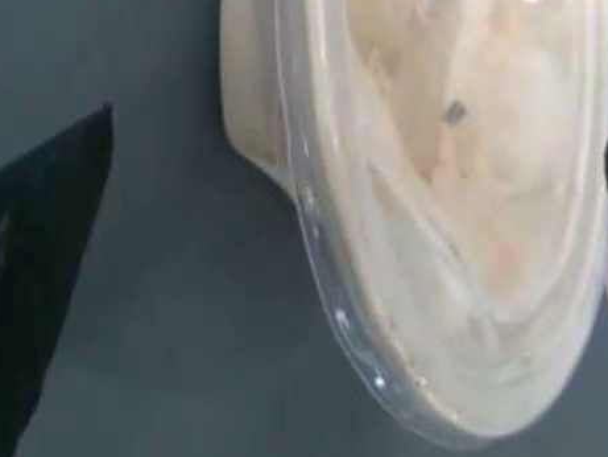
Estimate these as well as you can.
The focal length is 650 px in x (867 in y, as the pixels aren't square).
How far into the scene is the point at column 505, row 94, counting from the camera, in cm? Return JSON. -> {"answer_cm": 20.1}
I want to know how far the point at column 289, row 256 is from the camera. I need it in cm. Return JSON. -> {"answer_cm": 18.5}
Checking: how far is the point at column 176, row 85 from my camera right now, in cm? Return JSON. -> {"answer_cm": 16.0}
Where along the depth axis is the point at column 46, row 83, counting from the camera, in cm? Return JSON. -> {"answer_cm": 13.6}
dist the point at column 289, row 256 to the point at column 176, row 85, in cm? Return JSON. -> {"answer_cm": 5.0}
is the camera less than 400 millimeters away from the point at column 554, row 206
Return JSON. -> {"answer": true}
